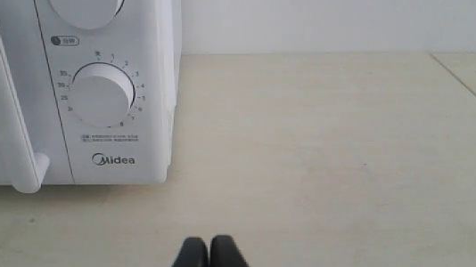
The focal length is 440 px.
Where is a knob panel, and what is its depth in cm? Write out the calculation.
Location: (104, 94)
Endpoints: (94, 127), (108, 64)
Apparent size = √((108 − 94)² + (127 − 64)²) = 65 px
Actual size ≈ 5.0 cm
Depth = focal length × actual size ÷ apparent size = 440 × 5.0 ÷ 65 = 33.8 cm
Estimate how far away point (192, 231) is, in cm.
36.8
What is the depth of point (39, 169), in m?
0.357
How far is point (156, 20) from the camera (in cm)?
30.6
